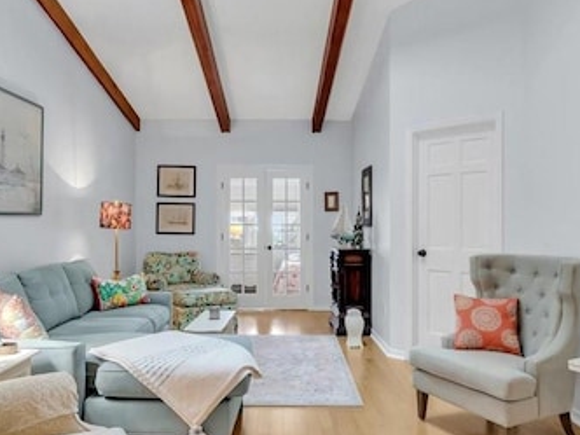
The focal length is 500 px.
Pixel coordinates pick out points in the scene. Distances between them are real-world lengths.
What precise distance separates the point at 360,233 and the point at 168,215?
273 centimetres

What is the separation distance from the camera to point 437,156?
426 centimetres

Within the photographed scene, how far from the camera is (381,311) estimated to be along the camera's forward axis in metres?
4.93

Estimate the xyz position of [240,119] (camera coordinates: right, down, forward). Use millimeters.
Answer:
(-699, -1356, 6894)

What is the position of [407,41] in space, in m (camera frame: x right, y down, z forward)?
(1.01, -1.53, 4.36)

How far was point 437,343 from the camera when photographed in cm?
429

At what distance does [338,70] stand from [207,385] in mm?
4103

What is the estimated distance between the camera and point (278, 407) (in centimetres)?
323

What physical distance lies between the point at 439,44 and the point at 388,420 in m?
2.94

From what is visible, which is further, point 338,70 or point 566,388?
point 338,70

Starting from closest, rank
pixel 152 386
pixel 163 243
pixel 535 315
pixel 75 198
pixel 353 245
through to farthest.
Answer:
pixel 152 386 → pixel 535 315 → pixel 75 198 → pixel 353 245 → pixel 163 243

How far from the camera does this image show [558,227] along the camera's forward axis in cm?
325

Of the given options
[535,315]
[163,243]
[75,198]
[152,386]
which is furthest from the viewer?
[163,243]

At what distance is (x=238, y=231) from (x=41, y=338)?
417 cm

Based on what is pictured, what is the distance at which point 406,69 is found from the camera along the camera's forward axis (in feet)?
14.3

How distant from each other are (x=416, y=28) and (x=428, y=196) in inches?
56.5

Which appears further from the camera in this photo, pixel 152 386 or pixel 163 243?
pixel 163 243

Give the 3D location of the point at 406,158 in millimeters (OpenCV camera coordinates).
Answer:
(1000, -514, 4357)

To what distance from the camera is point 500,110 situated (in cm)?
382

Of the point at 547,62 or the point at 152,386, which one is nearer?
the point at 152,386

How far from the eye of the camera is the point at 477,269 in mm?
3323

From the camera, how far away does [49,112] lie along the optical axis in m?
4.21

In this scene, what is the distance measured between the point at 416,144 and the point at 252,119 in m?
3.10
